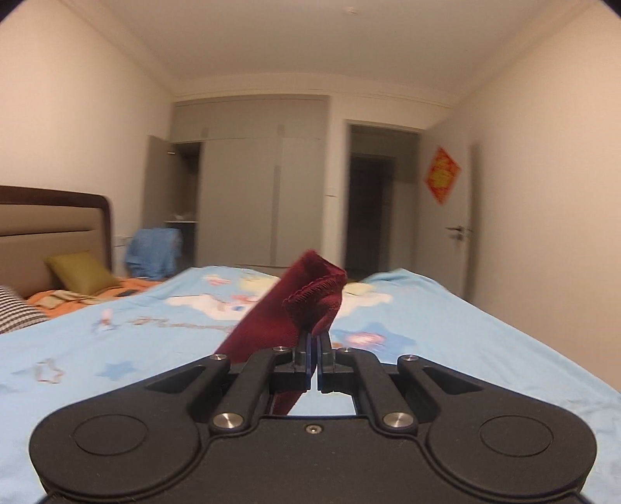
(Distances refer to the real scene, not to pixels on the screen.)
Prompt: dist the spot at (411,176) to the spot at (167,268)?
Response: 11.3 ft

Prompt: Of the spot at (438,127) and the spot at (177,300), which has the smaller depth?
Response: the spot at (177,300)

Prompt: Measured from the camera, is the spot at (545,280) farther than the spot at (320,214)? Return a boolean.
Response: false

Prompt: What is the depth value of the spot at (411,176)?
Response: 13.0 ft

Prompt: At what distance from the camera does the spot at (358,307) appear?
Response: 4.0 ft

Prompt: Give me the depth of the spot at (167,268).
Response: 7.9 ft

Prompt: What's the length of the vector from the spot at (177,300) to the spot at (438,127)?
Response: 8.7 ft

Prompt: I'm wondering how far the spot at (320,214) is from the spot at (545,280).
Response: 7.1 ft

